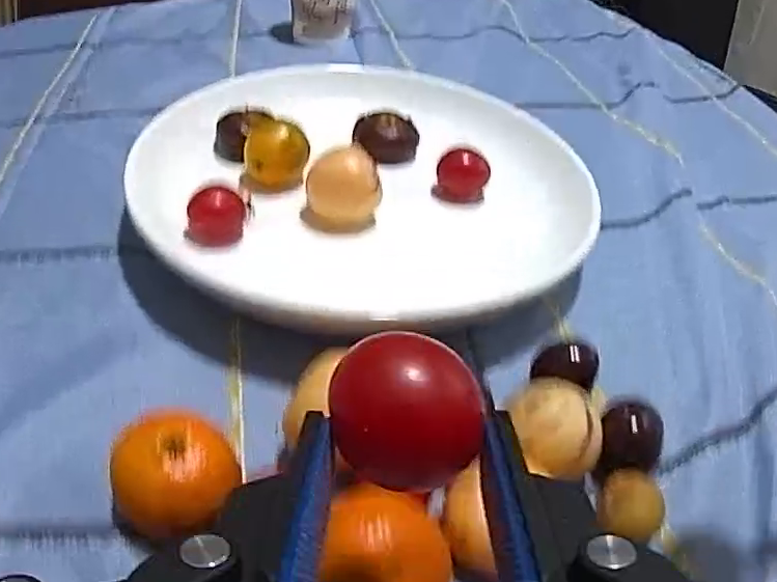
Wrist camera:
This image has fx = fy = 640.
**Question:** Counting objects from the left edge of the photo, would the red tomato near <407, 409> be counted before the orange near <173, 471>?
1) no 2) yes
**Answer:** 1

**Question:** After mirroring the image horizontally, which of the two has the smaller x coordinate, the red tomato near <407, 409> or the orange near <173, 471>?
1) the red tomato 2) the orange
**Answer:** 1

